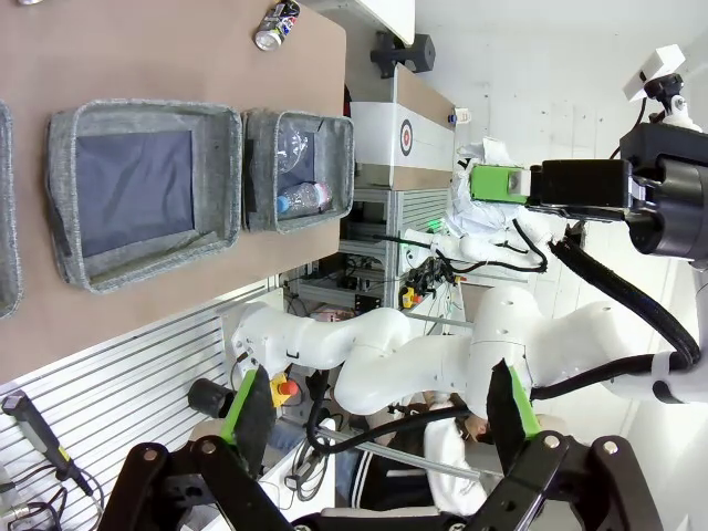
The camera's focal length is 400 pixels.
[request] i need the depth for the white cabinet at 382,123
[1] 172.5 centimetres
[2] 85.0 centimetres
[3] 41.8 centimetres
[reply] 1
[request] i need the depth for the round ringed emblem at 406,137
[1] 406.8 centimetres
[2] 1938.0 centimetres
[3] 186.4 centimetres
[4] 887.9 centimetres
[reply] 3
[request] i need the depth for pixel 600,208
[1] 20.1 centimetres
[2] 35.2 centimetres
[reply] 1
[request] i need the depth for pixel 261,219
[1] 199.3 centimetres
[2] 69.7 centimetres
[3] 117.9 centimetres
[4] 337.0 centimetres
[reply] 2
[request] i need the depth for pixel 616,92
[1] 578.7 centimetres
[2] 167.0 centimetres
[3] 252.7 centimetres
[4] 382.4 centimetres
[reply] 3
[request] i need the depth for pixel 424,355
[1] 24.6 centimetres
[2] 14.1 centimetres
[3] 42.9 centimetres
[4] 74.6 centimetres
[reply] 4
